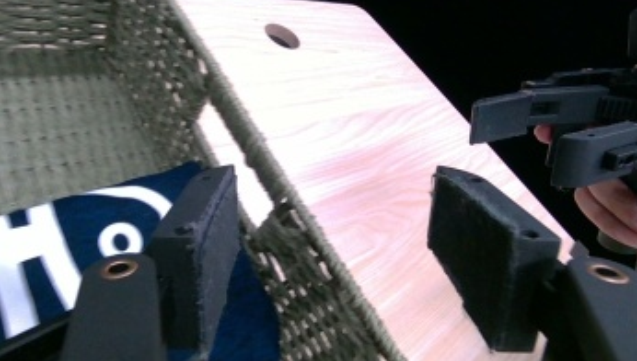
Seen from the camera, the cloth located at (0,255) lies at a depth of 16.5 centimetres.
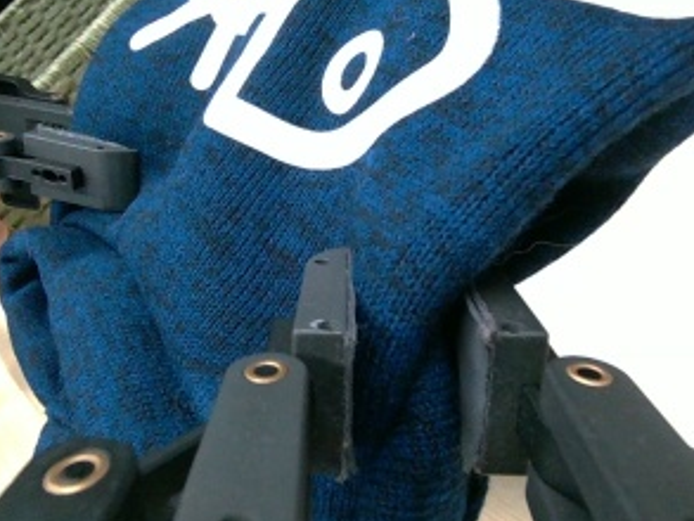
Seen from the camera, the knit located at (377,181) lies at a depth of 9.5 centimetres.
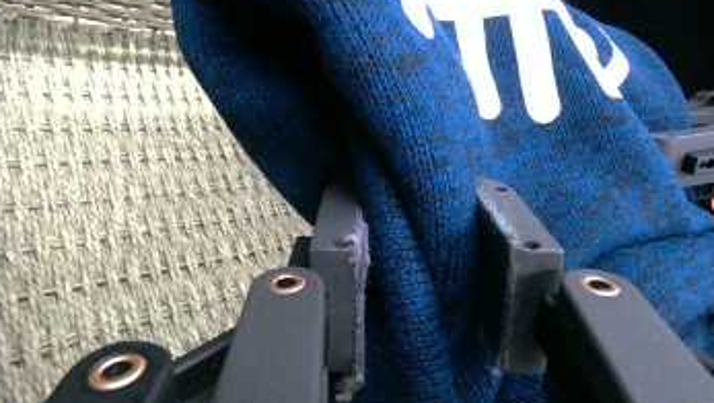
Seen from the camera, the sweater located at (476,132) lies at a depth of 9.8 centimetres.
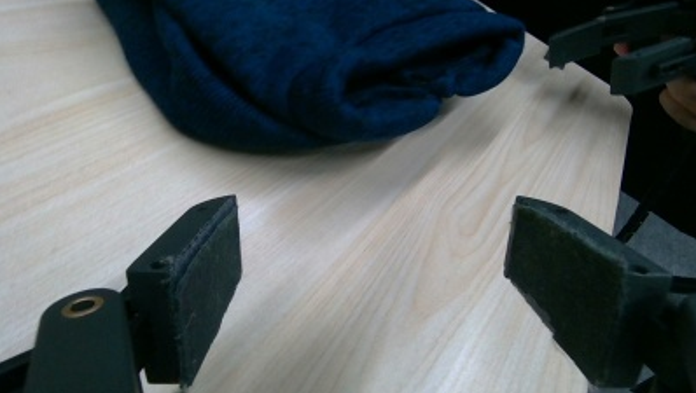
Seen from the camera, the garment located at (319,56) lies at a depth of 15.8 centimetres.
